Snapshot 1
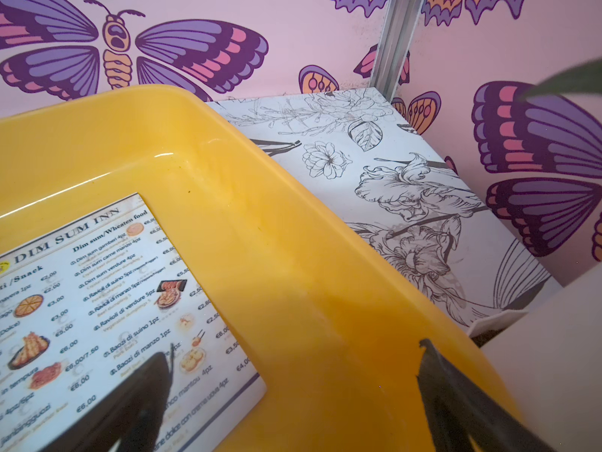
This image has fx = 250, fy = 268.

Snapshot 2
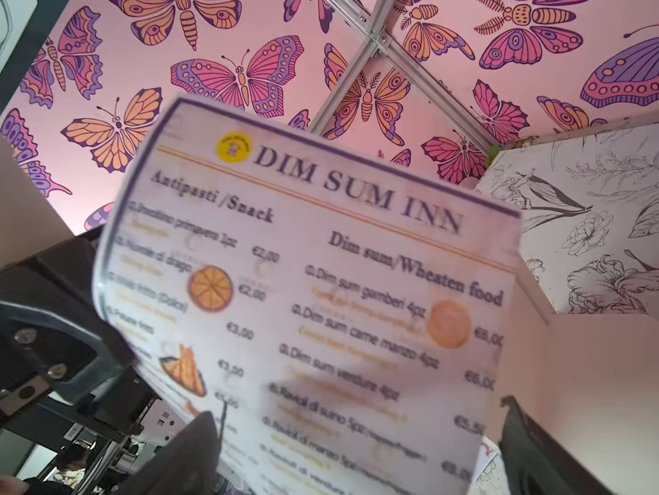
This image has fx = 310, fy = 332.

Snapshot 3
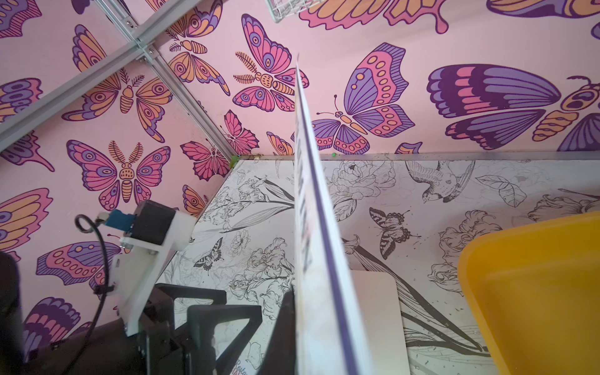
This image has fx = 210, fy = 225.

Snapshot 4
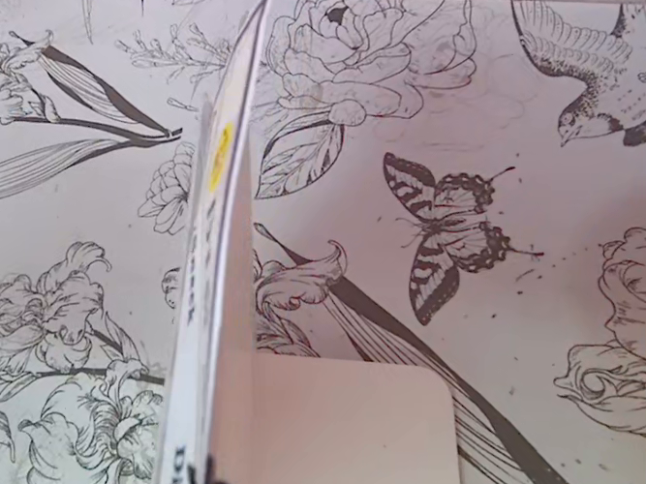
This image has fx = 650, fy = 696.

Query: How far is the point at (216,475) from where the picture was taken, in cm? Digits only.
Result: 9.6
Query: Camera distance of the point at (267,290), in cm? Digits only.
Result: 37.8
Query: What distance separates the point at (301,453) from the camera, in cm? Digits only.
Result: 32.7
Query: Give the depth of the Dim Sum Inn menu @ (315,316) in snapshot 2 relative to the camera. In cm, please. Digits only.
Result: 9.2
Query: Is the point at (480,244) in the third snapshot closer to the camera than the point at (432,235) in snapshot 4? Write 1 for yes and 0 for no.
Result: 1
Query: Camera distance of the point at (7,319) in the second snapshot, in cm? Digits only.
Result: 14.4
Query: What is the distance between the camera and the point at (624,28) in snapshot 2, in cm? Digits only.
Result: 35.9
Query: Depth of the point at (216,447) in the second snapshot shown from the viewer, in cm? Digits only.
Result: 9.9
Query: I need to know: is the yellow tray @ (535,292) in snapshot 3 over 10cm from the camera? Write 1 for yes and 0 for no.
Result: 1
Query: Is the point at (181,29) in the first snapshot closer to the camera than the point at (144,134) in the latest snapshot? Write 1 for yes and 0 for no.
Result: 1
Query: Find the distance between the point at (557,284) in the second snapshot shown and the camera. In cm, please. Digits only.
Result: 38.3
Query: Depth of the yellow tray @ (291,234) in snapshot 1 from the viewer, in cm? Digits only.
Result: 18.4
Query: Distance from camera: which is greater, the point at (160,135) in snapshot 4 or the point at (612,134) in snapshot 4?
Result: point at (160,135) in snapshot 4
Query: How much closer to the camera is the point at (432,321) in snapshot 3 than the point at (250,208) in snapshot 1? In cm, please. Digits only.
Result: 14.1
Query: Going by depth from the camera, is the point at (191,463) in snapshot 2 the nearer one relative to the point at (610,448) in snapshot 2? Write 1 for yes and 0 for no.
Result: 1
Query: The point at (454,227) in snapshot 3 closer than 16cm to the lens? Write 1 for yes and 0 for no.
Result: 0
